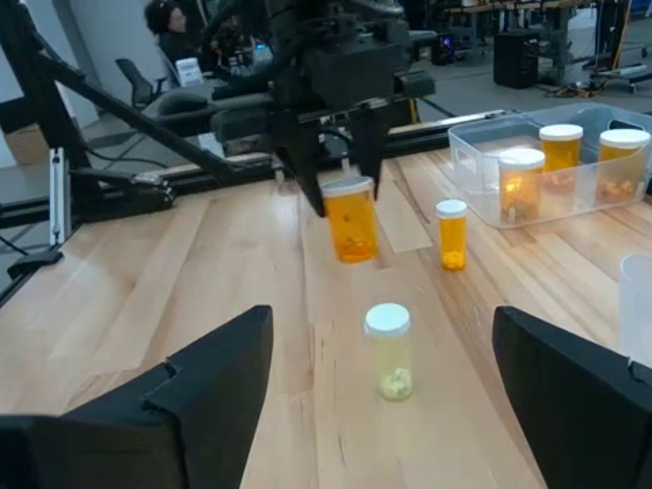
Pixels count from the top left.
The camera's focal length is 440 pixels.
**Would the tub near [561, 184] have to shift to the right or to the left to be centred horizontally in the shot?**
Left.

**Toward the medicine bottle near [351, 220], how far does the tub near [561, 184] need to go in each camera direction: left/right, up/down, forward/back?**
Left 0.22 m, down 0.04 m, back 0.08 m.

